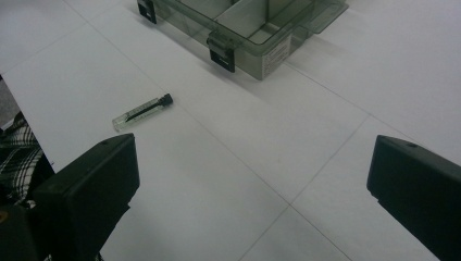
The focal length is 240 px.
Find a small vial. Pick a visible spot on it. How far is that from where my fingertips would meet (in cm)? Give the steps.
Where the fingertips would meet: at (248, 144), depth ≈ 11.2 cm
Small vial: at (152, 106), depth ≈ 19.9 cm
Ahead = object depth - fingertip depth = 19.9 - 11.2 = 8.7 cm
Right of the fingertips ≈ -7.4 cm
Down from the fingertips ≈ -2.7 cm
Total distance = sqrt(ahead^2 + right^2 + down^2) = sqrt(8.7^2 + (-7.4)^2 + (-2.7)^2) = 11.7 cm
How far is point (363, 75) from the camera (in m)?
0.195
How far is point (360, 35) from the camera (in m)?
0.217
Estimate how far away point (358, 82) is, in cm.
19.3
